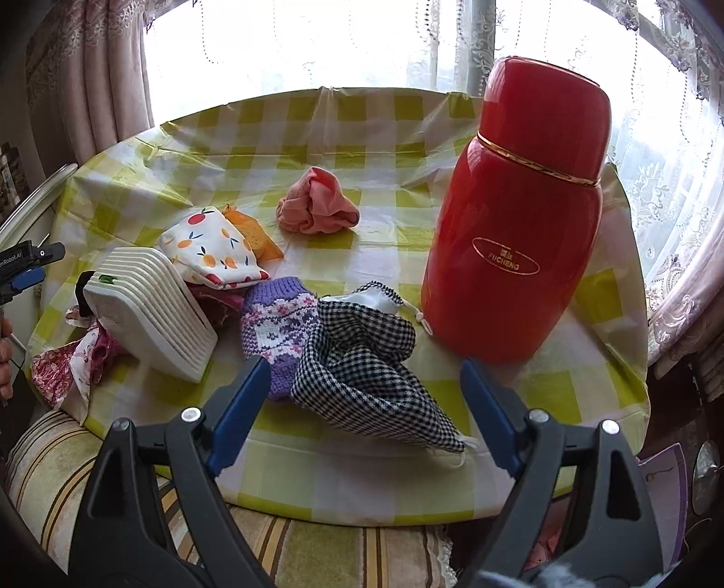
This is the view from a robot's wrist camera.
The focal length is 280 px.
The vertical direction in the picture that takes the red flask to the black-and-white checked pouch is down.
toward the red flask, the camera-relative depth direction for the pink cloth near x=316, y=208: closer
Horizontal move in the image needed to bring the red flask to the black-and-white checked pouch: left.
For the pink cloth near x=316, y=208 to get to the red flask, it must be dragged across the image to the right.
